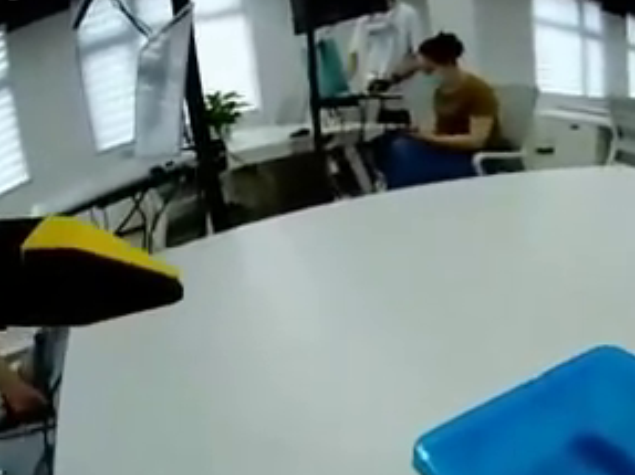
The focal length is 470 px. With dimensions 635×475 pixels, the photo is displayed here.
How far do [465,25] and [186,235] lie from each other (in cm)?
288.9

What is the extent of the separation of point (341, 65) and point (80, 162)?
2934 mm

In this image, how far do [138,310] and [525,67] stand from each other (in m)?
4.396

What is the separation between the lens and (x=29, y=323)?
11.7 cm

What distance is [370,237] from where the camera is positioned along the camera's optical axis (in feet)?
1.772

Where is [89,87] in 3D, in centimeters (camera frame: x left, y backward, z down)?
(196.8, -364.3, -145.6)

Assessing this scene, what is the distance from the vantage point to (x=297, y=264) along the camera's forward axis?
489mm

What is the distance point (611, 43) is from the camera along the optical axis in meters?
4.757

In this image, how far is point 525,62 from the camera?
374.1 cm

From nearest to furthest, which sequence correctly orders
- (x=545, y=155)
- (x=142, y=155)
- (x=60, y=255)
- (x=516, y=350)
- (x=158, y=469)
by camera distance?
(x=60, y=255) → (x=158, y=469) → (x=516, y=350) → (x=142, y=155) → (x=545, y=155)

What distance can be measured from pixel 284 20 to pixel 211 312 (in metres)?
4.297

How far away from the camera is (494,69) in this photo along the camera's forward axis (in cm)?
364.3

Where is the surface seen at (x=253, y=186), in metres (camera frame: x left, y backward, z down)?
(0.367, -2.684, -0.304)

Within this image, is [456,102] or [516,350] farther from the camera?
[456,102]

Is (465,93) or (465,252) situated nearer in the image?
(465,252)

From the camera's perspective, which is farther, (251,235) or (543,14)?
(543,14)

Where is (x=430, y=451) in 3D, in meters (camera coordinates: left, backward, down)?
(-0.038, -0.143, 0.072)

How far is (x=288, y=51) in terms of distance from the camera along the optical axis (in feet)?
13.754

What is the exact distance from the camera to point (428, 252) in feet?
1.552

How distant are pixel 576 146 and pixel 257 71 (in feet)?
8.999

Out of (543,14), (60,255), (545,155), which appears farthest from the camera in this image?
(543,14)

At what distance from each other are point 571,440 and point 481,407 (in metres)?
0.068

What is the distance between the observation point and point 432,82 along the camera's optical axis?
2111 mm
